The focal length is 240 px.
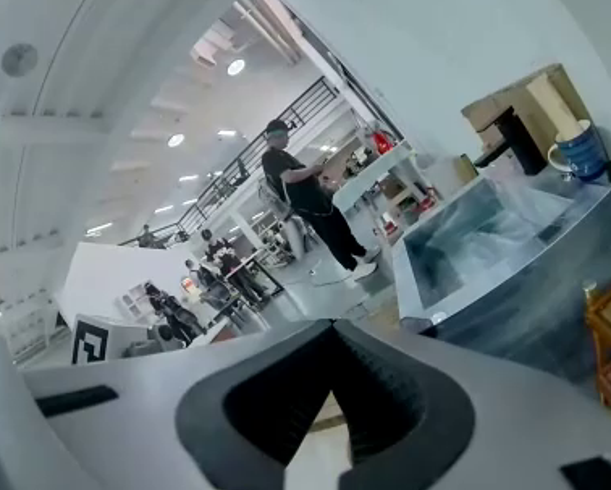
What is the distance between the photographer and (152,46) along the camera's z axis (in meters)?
1.39

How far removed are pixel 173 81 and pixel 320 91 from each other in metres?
3.79

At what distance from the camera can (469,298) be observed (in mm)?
343

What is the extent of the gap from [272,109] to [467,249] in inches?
272.49

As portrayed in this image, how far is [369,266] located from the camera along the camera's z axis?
2.23m

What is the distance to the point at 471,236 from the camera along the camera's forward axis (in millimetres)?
684

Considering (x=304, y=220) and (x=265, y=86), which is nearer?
(x=304, y=220)

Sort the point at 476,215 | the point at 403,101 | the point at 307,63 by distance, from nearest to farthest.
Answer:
the point at 476,215, the point at 403,101, the point at 307,63

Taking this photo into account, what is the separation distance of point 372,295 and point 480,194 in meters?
1.56

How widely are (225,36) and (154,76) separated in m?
4.41

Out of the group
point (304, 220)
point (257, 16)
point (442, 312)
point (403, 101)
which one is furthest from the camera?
point (257, 16)

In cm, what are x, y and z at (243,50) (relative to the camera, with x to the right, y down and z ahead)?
(-169.5, -468.6, 486.6)

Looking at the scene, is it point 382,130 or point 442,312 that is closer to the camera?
point 442,312

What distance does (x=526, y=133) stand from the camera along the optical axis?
0.39m

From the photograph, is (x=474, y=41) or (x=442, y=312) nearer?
(x=442, y=312)

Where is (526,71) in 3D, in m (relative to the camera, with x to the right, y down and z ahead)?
(0.499, -0.380, 0.332)

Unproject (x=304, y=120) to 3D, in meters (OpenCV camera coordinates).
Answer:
(-0.085, -3.454, 6.258)

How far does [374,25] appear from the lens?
0.89m

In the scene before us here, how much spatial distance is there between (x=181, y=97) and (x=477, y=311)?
682.8 centimetres

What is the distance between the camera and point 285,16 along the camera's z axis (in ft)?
13.38

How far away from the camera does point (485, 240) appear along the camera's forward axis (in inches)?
24.16

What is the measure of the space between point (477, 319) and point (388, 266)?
6.144 feet

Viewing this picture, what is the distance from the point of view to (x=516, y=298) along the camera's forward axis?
30.8 cm
